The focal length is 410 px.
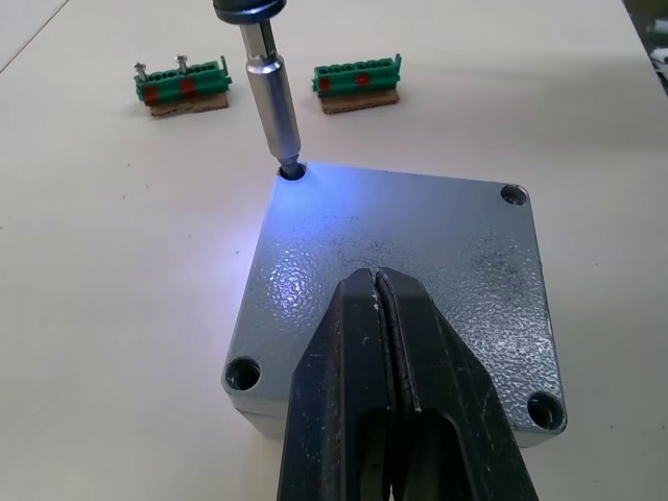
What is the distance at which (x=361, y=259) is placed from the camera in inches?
4.31

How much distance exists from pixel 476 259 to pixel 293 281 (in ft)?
0.161

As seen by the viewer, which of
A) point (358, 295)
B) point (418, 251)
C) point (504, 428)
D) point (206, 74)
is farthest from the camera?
point (206, 74)

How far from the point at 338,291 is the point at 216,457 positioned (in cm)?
6.8

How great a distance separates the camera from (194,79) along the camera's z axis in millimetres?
203

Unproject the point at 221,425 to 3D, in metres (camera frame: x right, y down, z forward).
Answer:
(-0.035, 0.054, 0.125)

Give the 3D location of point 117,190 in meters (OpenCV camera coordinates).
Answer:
(-0.095, -0.026, 0.178)

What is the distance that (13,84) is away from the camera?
216mm

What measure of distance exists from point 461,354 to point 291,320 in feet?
0.140

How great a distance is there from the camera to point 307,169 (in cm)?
12.8

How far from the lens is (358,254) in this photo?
0.110 m

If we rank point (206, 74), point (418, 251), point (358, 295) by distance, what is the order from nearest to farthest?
point (358, 295) < point (418, 251) < point (206, 74)

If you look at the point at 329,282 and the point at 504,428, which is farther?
the point at 329,282

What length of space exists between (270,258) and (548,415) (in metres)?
0.075

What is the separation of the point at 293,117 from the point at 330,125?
8.8 centimetres

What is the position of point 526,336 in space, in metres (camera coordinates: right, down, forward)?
(0.047, 0.021, 0.099)

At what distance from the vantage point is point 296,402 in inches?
2.44

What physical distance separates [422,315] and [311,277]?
36 mm

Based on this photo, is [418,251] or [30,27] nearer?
[418,251]

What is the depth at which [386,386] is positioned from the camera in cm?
6.1

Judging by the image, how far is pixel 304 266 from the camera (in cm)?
10.8

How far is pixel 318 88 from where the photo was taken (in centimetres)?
20.6

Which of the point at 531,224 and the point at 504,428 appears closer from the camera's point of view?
the point at 504,428
